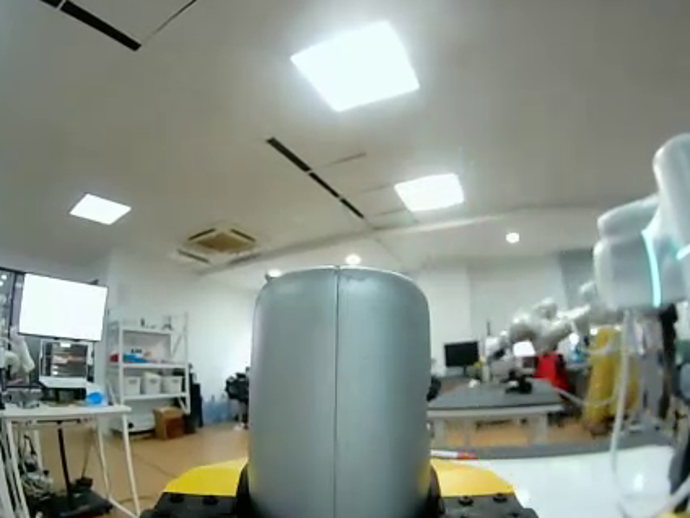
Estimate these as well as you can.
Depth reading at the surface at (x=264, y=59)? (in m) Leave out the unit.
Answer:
1.8
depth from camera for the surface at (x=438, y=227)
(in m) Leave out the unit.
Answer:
4.1
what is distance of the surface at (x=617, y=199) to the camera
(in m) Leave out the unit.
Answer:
3.1
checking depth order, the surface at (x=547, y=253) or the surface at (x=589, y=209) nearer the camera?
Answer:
surface at (x=589, y=209)
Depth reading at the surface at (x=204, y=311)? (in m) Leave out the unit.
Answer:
5.2
